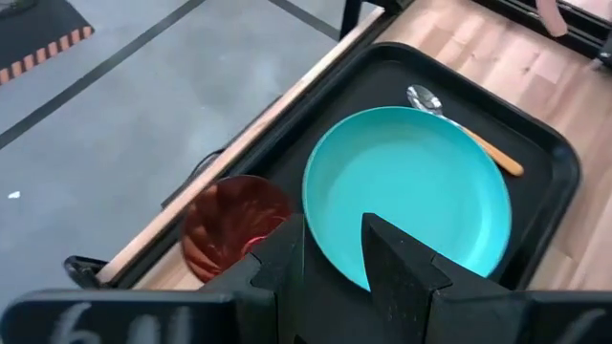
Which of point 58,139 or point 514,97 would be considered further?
point 58,139

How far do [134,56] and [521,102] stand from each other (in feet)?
5.835

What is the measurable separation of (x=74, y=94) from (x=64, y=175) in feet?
1.471

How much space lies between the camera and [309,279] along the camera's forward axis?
1.221 feet

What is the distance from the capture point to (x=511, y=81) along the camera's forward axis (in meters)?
0.498

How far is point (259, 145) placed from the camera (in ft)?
1.381

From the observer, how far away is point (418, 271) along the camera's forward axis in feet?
0.216

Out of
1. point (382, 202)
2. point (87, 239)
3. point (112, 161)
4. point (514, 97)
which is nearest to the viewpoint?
point (382, 202)

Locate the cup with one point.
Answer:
(232, 226)

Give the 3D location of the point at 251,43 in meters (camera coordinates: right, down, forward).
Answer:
(-0.310, -0.711, 1.671)

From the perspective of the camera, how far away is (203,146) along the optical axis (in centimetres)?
143.1

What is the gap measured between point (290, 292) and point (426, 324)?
0.030 metres

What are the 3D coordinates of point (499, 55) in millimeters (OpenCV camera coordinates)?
(325, -202, 520)

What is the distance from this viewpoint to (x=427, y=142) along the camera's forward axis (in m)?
0.439

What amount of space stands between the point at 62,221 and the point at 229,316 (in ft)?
5.287

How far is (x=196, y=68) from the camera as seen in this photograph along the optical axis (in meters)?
1.605

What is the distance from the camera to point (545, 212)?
0.403m

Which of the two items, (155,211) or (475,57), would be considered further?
(155,211)
